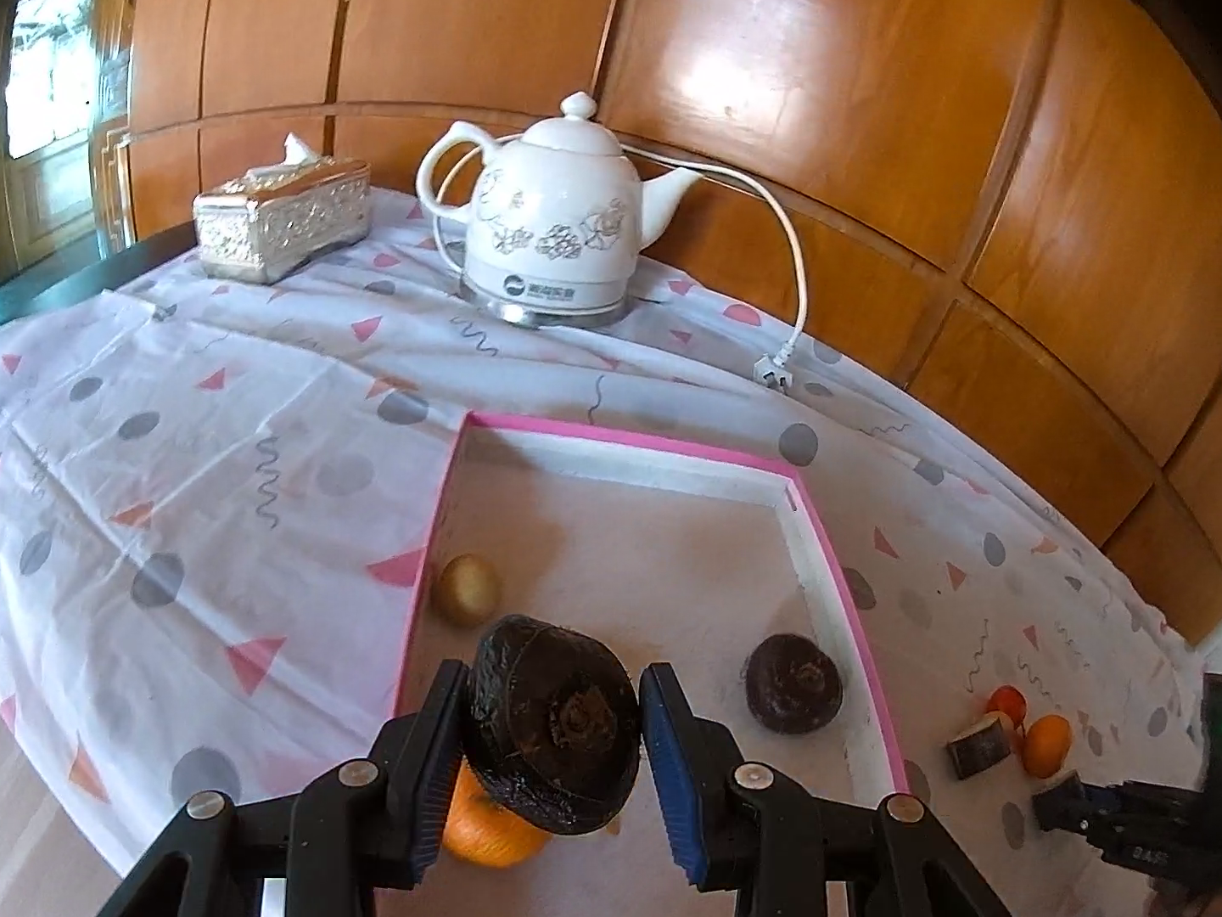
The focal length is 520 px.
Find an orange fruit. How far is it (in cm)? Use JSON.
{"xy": [490, 829], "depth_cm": 12.6}
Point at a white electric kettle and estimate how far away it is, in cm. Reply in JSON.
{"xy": [558, 227], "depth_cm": 33.7}
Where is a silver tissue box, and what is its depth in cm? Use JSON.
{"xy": [283, 218], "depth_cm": 37.1}
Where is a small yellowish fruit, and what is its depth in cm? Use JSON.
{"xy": [465, 589], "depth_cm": 19.1}
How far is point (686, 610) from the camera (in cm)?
22.9
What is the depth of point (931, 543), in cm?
31.7
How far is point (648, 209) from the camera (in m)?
0.359
